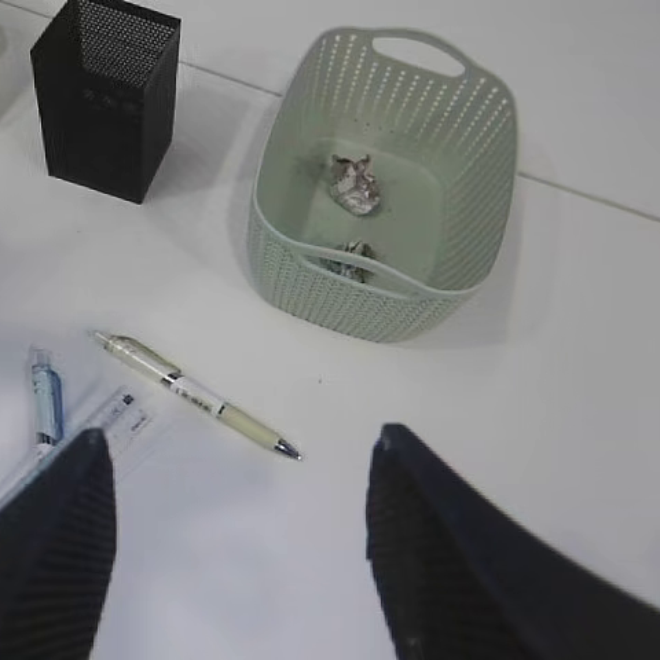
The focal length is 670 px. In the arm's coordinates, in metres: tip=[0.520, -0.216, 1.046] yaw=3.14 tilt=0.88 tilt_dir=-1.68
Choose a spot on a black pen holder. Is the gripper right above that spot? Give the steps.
Black pen holder: pixel (107, 55)
Going straight down, the gripper lands at: (165, 570)
Error right in the image ≈ -0.052 m
Error up in the image ≈ 0.332 m
Image right, in the arm's axes = (cos(yaw), sin(yaw)) = (cos(3.14), sin(3.14)) = (-1.000, 0.002)
Image up, in the arm's axes = (-sin(yaw), cos(yaw)) = (-0.002, -1.000)
Move = error right × image right + error up × image up = -0.052 × (-1.000, 0.002) + 0.332 × (-0.002, -1.000) = (0.051, -0.332) m
Goal = tip + move = (0.520, -0.216) + (0.051, -0.332) = (0.571, -0.548) m
Distance to move = √(0.051² + (-0.332)²) = 0.336 m
Lined up (within 0.02 m)? 0.336 ≥ 0.02, so no
